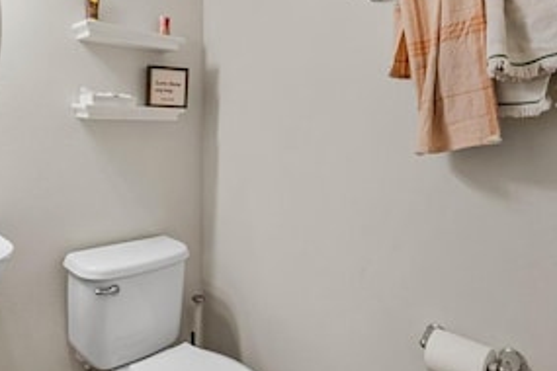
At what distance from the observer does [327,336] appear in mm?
1524

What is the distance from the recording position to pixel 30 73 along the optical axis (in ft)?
3.94

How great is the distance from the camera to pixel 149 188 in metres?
1.60

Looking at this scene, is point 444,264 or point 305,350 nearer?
point 444,264

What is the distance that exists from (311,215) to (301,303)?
296mm

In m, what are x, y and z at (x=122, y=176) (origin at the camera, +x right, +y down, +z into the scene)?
(-0.57, -0.03, 1.51)

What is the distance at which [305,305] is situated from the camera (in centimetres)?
156

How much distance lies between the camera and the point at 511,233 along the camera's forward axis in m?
1.19

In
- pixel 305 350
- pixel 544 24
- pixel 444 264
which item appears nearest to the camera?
pixel 544 24

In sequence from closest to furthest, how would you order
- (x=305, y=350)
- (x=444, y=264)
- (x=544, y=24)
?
(x=544, y=24)
(x=444, y=264)
(x=305, y=350)

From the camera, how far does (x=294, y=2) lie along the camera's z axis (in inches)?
56.6

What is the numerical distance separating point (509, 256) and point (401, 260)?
0.25m

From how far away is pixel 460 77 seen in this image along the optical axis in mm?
1106

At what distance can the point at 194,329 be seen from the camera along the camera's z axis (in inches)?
70.9

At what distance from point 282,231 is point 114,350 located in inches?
25.7

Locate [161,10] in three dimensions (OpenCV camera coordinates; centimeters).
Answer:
(-45, -66, 154)

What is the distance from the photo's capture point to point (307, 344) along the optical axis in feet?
5.16

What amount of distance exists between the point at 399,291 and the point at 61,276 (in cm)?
101

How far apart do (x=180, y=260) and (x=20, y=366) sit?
0.58 meters

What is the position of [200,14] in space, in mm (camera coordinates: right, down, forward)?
(-330, -695, 1696)

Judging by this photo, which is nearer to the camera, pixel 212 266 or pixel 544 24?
pixel 544 24

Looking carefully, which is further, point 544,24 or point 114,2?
point 114,2

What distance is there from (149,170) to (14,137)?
1.67 feet
